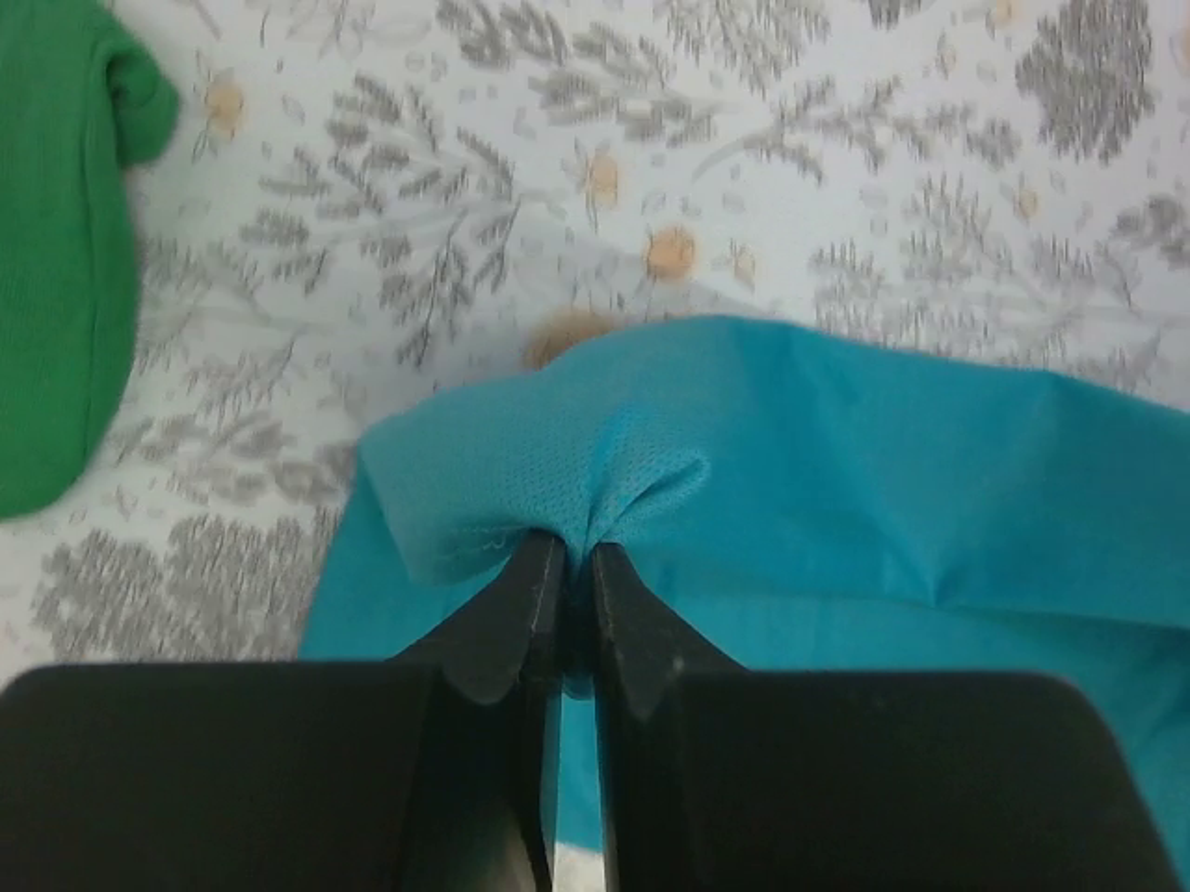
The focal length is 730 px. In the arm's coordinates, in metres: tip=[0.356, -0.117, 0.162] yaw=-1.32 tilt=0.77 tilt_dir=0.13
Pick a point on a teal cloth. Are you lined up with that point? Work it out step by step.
Teal cloth: pixel (837, 502)
Where the gripper would land if lowered straight down: (573, 540)
Gap right in the picture ≈ 0.108 m
Gap up in the picture ≈ -0.013 m, after correcting for the viewing angle (in raw pixels, the point is above the landing spot)
Picture right, in the arm's axes = (cos(yaw), sin(yaw)) = (cos(-1.32), sin(-1.32)) = (0.248, -0.969)
Picture up, in the arm's axes = (-sin(yaw), cos(yaw)) = (0.969, 0.248)
Move = gap right · picture right + gap up · picture up = 0.108 · (0.248, -0.969) + (-0.013) · (0.969, 0.248) = (0.014, -0.108) m
New position = tip + move = (0.356, -0.117) + (0.014, -0.108) = (0.370, -0.225) m
Length of the move = √(0.014² + (-0.108)²) = 0.109 m
Lined up (within 0.02 m)? 0.109 ≥ 0.02, so no
